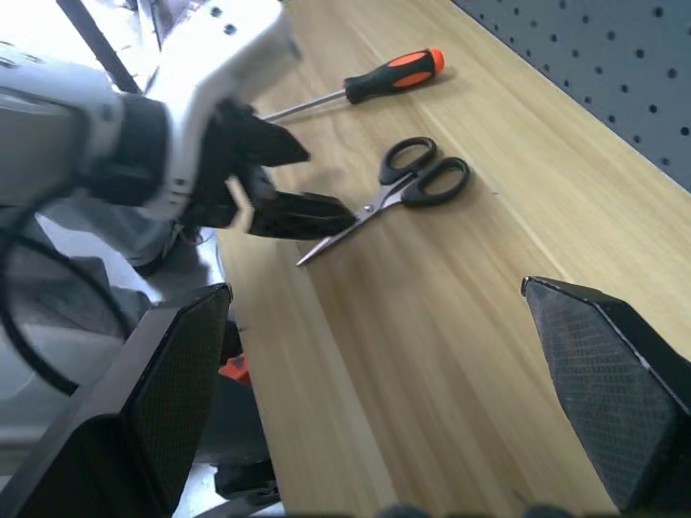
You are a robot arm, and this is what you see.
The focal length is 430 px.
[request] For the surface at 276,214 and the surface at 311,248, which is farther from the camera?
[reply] the surface at 311,248
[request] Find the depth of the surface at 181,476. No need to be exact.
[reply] about 7 cm
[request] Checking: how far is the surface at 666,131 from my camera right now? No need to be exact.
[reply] about 26 cm
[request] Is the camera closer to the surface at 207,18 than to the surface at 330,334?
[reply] yes
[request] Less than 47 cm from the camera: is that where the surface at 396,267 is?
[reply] yes
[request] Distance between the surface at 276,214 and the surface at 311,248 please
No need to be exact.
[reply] about 7 cm
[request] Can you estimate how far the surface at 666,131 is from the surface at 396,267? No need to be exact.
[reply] about 18 cm
